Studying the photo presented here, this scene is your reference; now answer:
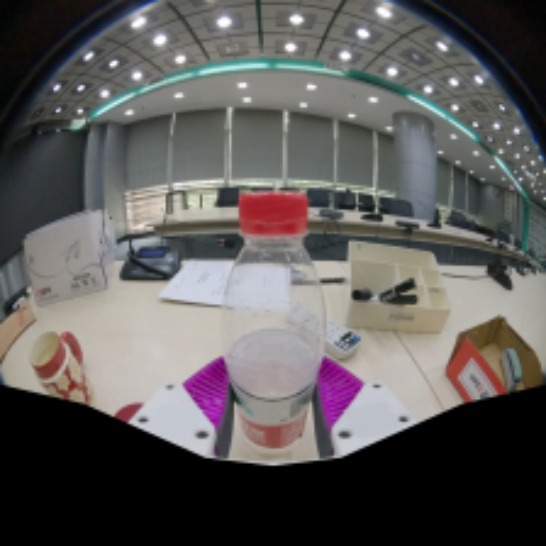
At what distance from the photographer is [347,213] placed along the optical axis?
2.12 metres

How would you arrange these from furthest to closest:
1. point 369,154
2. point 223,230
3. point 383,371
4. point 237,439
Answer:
point 369,154
point 223,230
point 383,371
point 237,439

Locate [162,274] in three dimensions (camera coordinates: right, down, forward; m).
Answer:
(-0.302, 0.006, 0.518)

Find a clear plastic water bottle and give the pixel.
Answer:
[274,305]

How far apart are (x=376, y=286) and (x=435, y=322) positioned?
153mm

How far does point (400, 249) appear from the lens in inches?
16.75

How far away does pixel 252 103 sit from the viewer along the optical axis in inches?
141.12

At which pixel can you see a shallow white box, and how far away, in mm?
[398, 318], 327 mm

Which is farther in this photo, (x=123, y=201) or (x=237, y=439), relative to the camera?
(x=123, y=201)

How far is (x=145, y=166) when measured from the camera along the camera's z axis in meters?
3.90

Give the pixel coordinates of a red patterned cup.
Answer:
[59,366]

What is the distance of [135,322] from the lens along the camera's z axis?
0.34m

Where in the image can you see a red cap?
(274, 215)

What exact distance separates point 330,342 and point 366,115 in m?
5.44

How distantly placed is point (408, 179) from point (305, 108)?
2.78 metres

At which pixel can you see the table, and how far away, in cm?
[171, 330], 33.5 cm

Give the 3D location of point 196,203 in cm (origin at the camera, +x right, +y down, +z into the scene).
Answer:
(-179.9, -157.4, 450.4)

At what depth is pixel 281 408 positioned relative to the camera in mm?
98

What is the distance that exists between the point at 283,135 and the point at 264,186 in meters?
1.40

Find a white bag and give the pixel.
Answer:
[69, 254]

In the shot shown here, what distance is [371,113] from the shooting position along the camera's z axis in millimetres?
3368

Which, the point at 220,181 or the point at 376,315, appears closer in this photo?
the point at 376,315

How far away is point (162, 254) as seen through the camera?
0.57m
